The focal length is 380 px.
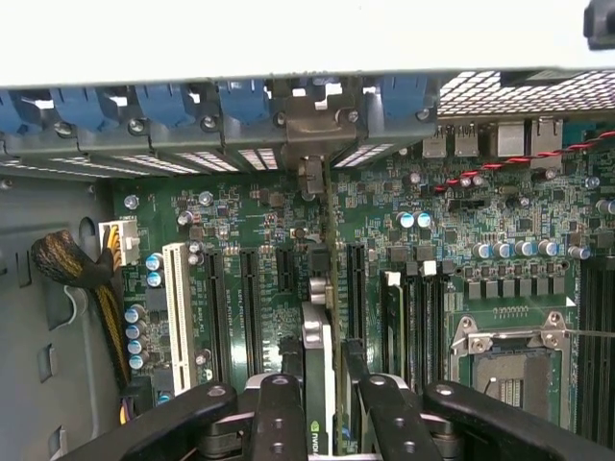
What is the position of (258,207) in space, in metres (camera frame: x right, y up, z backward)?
(-0.028, 0.016, -0.218)

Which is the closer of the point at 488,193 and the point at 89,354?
the point at 89,354

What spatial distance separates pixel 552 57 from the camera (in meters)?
0.07

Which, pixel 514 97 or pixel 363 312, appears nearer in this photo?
pixel 514 97

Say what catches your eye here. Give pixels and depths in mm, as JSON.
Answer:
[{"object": "motherboard", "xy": [461, 216], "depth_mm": 224}, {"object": "empty cpu socket", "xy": [504, 360], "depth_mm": 231}, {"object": "blue retention clips", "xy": [241, 102], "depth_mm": 95}]

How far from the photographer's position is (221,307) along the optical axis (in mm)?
220

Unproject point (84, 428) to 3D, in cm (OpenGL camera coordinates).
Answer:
(-11.1, -9.7, -18.6)

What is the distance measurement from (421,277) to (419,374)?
0.06 meters

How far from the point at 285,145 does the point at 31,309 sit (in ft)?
0.42

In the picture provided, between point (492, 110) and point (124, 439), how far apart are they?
0.633 feet

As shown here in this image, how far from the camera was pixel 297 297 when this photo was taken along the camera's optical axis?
0.733 feet

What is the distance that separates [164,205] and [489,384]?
22.4cm

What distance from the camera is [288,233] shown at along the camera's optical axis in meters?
0.22

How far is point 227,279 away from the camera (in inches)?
8.68

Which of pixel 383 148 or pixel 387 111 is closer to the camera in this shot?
pixel 387 111

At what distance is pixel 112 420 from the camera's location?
0.21 meters

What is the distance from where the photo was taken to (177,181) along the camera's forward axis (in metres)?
0.21

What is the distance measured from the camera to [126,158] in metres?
0.13
